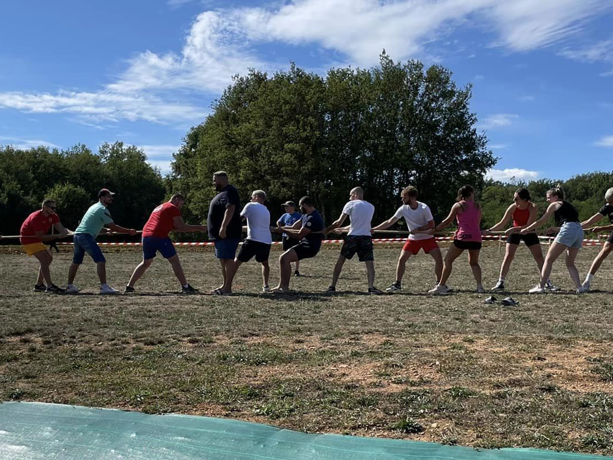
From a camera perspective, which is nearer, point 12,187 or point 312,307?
point 312,307

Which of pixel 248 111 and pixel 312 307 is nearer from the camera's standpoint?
pixel 312 307

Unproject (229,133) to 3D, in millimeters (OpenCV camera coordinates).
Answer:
(-5597, -6886, 57582)

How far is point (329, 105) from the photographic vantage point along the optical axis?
5438 cm

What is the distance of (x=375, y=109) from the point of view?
5457 centimetres

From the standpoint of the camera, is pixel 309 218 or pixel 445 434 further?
pixel 309 218

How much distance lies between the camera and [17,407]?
5.29 m

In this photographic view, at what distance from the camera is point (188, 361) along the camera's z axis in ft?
23.7

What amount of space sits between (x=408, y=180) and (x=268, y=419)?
163 feet

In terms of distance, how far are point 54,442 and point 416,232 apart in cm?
980

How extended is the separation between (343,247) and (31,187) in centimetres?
7154

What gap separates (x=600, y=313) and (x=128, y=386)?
6594mm

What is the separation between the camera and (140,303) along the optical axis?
12569 millimetres

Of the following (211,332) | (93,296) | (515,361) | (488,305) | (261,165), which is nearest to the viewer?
(515,361)

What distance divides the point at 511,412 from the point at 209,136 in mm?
58664

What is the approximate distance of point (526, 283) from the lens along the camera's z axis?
16.2m

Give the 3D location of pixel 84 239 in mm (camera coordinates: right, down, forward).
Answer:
(-3908, 175, 13845)

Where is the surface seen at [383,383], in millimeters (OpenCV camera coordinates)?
(605, 1206, 6168)

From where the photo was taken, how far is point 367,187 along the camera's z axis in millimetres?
55223

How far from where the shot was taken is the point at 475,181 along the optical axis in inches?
2184

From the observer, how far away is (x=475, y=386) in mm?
5951

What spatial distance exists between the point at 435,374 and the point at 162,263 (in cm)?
1961

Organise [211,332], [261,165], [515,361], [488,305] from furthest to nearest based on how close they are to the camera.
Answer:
1. [261,165]
2. [488,305]
3. [211,332]
4. [515,361]
